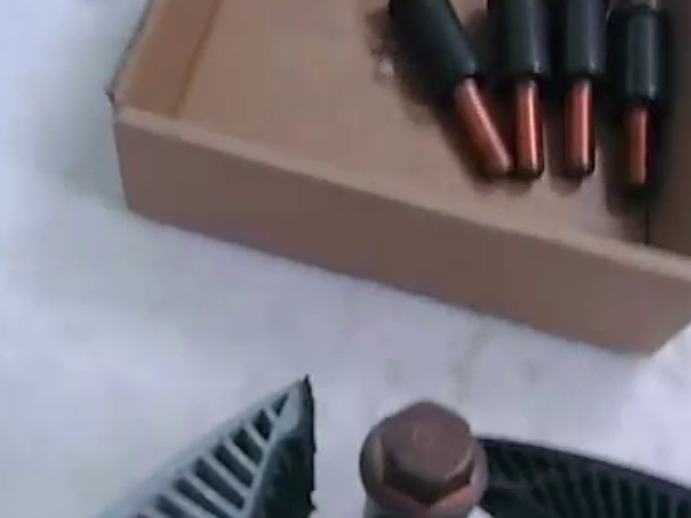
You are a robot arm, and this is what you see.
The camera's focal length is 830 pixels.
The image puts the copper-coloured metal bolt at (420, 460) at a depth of 12.7 centimetres.
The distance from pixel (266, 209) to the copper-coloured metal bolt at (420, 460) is 9.8 centimetres.
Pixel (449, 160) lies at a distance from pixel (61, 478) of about 14.1 centimetres.
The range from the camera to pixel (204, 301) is 22.2 centimetres.
